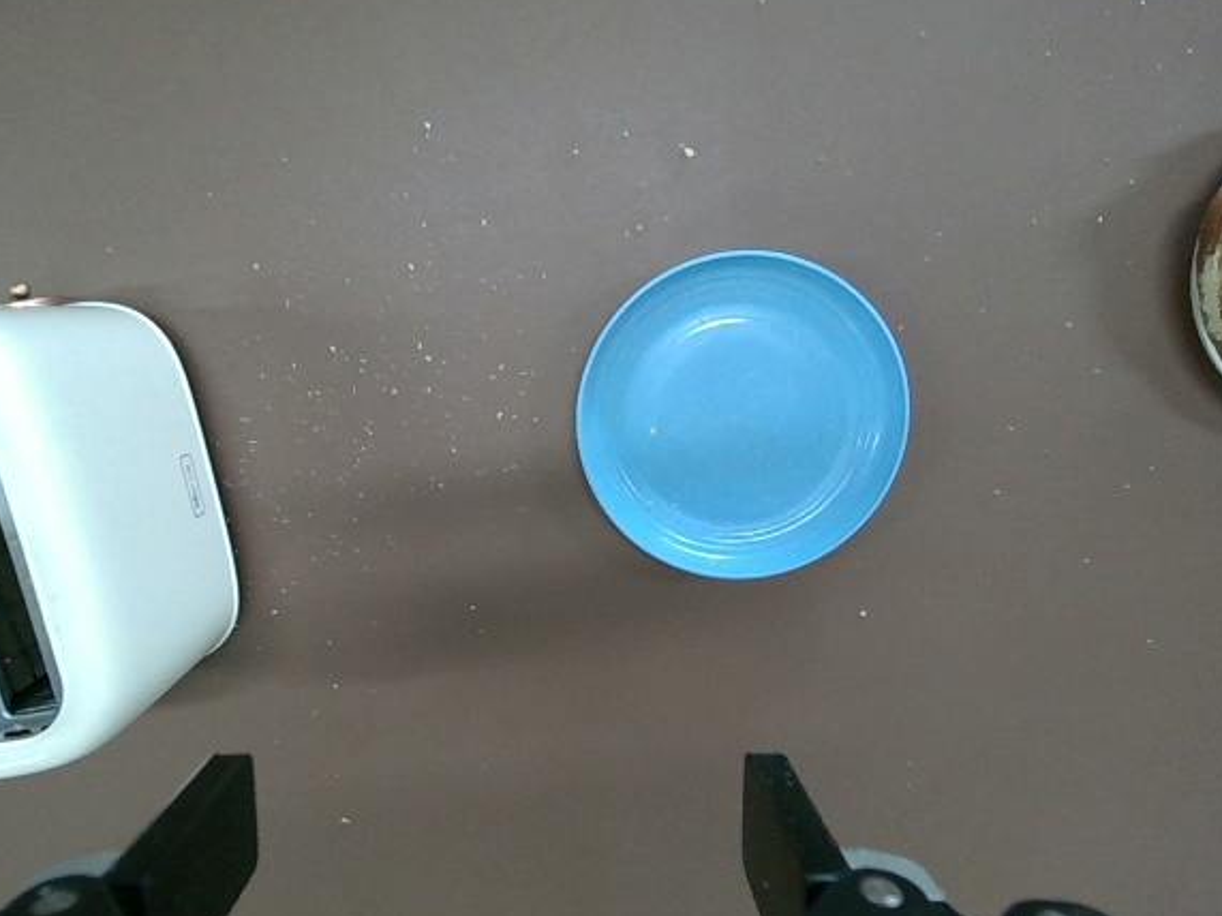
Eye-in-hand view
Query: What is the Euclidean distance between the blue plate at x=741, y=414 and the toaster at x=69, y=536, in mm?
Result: 368mm
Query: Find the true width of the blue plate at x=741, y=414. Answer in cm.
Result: 19.9cm
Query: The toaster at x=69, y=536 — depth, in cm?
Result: 37.5cm
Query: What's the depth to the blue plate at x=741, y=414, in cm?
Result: 51.1cm
